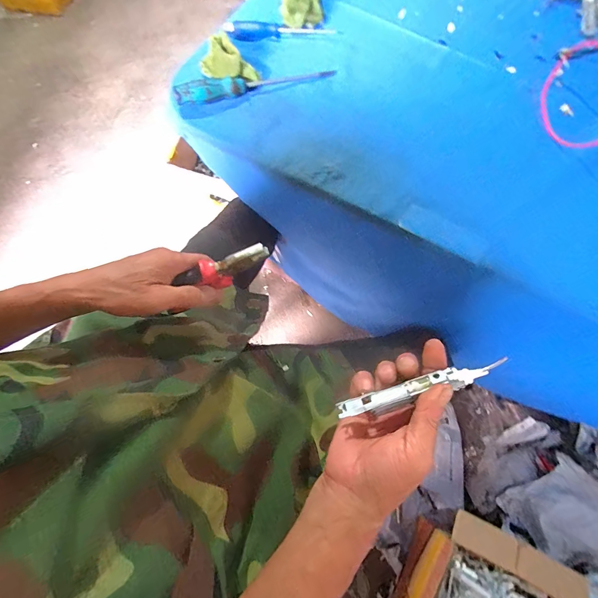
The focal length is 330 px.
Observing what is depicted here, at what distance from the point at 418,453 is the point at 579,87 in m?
0.62

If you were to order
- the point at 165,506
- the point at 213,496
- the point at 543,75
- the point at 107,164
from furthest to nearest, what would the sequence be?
the point at 107,164 > the point at 543,75 > the point at 213,496 > the point at 165,506

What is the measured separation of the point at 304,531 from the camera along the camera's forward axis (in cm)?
28.7

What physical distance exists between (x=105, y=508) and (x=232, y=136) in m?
0.47

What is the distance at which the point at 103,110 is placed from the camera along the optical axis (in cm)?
137.8

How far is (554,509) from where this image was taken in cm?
74.6

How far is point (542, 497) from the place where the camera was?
76.2cm

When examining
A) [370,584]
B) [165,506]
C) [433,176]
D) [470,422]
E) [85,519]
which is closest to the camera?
[85,519]

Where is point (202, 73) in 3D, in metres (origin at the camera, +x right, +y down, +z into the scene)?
(-0.148, -0.345, 0.503)

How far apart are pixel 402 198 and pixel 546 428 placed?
740mm

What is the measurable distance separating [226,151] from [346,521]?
0.49 m

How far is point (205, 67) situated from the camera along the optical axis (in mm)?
514

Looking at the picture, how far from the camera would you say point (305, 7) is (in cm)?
54.7

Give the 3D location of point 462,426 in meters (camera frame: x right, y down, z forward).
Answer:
(0.469, 0.365, 0.942)

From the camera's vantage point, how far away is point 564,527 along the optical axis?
0.73 metres

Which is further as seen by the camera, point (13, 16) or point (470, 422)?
point (13, 16)

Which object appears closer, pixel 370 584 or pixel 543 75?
pixel 543 75

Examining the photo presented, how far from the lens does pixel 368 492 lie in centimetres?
27.0

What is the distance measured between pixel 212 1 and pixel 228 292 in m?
1.82

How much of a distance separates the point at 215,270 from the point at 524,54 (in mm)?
629

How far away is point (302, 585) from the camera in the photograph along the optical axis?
0.27 meters

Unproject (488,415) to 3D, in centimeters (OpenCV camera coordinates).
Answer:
(53.2, 32.7, 92.4)

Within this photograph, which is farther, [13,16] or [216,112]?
[13,16]
